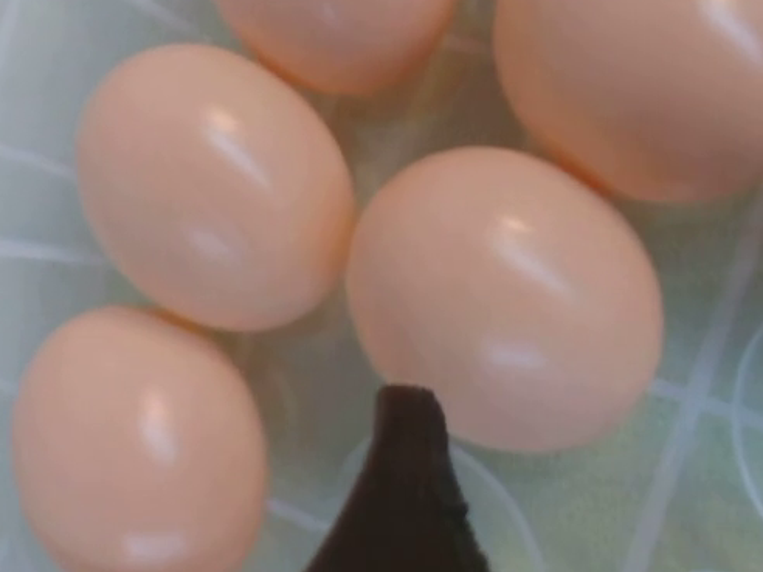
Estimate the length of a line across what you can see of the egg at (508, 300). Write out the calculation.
Physical span ≈ 4.6 cm
Endpoints: (376, 197), (636, 400)
Apparent span = √((636 - 376)² + (400 - 197)²) = 330 px
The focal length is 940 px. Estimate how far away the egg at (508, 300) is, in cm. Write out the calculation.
Distance from the camera = focal length · physical span / apparent span = 940 · 4.6 / 330 = 13.1 cm
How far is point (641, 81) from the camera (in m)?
0.123
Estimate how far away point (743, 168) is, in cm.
12.6
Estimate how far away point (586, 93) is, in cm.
12.7
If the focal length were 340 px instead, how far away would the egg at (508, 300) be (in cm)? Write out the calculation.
Distance from the camera = focal length · physical span / apparent span = 340 · 4.6 / 330 = 4.7 cm
